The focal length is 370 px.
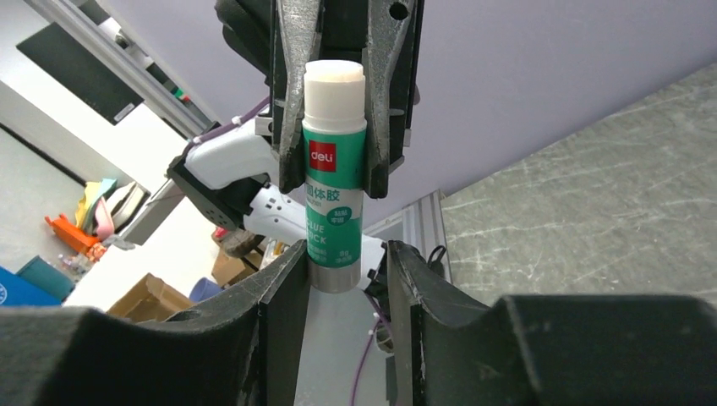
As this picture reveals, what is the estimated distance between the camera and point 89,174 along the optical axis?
292.4 cm

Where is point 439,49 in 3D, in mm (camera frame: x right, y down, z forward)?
(125, -256, 618)

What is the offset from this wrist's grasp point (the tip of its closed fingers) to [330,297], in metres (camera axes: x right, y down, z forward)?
(-0.069, 0.187, 0.637)

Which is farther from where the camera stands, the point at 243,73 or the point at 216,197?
the point at 243,73

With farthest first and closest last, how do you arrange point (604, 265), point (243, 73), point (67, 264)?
point (67, 264) → point (243, 73) → point (604, 265)

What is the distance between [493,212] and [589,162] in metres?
0.172

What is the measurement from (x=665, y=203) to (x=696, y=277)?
0.371ft

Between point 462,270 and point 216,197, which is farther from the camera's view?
point 462,270

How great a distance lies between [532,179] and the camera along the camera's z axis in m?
0.651

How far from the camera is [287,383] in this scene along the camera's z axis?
104 millimetres

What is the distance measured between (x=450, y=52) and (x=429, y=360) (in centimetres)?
63.8

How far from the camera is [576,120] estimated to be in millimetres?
669

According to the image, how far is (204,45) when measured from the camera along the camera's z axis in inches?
26.65

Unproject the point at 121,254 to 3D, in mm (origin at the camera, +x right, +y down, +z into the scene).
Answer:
(-1661, 360, 2478)

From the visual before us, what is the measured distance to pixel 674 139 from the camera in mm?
527

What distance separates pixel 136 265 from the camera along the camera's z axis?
2.498 metres

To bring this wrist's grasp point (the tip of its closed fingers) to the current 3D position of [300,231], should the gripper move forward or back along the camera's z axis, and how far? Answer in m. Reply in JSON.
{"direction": "forward", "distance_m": 0.349}

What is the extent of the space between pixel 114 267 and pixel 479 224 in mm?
2586

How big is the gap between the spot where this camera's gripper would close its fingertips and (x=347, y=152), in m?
0.055

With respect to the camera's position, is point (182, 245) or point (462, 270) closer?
point (462, 270)

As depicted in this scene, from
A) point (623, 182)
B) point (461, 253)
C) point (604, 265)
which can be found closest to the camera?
point (604, 265)

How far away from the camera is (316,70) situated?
10.0 centimetres

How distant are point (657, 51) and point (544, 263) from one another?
404 mm

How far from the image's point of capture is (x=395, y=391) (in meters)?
0.530

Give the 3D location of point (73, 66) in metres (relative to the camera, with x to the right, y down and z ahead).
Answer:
(-0.600, -0.277, 0.745)

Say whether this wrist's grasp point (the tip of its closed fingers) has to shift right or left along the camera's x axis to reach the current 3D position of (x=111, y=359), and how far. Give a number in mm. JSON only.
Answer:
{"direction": "left", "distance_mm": 21}

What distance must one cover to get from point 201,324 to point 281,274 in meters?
0.039
